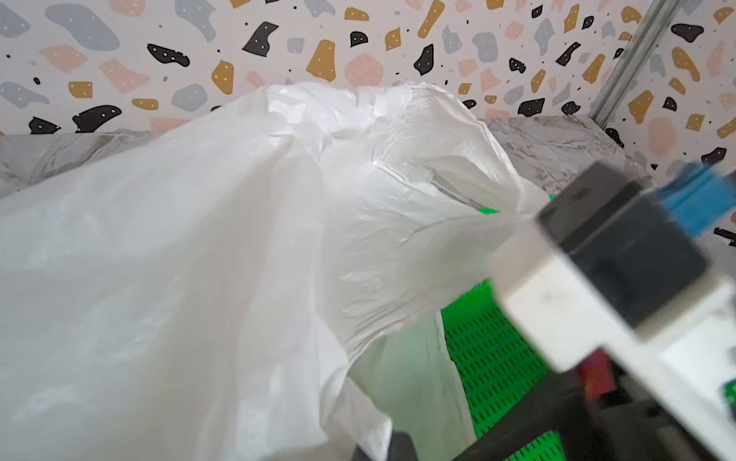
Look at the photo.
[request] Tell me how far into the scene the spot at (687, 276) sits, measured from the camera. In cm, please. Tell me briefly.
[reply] 10.3 centimetres from the camera.
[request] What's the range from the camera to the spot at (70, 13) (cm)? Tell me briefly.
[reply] It's roughly 43.8 centimetres from the lens.
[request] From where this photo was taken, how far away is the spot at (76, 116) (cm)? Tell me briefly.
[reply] The depth is 50.8 centimetres.
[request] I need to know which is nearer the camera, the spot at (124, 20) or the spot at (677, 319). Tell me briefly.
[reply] Closer: the spot at (677, 319)
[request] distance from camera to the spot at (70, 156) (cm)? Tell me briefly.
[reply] I'd say 47.5 centimetres.
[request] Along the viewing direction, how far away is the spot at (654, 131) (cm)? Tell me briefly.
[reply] It's about 76.6 centimetres away.
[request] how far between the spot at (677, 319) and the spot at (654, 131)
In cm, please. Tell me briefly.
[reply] ~81.4 centimetres
